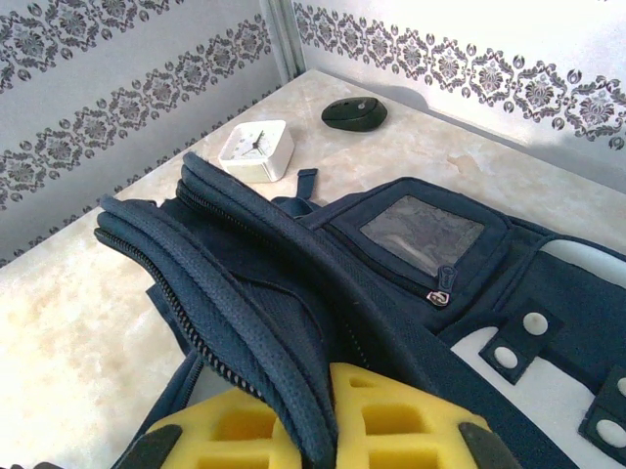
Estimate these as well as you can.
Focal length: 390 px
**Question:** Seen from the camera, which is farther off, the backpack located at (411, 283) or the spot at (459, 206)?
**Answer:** The spot at (459, 206)

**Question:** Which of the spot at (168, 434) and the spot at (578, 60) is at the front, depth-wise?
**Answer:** The spot at (168, 434)

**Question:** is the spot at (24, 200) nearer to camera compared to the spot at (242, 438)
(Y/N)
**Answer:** N

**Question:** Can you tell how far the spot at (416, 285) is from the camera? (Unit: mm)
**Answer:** Approx. 301 mm

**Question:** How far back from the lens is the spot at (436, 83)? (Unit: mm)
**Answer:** Approx. 523 mm

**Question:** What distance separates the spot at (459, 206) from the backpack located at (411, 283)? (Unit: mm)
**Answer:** Approx. 98 mm

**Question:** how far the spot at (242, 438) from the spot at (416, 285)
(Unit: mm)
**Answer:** Approx. 249 mm

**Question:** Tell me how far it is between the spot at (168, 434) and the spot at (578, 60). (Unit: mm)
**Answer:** Approx. 469 mm

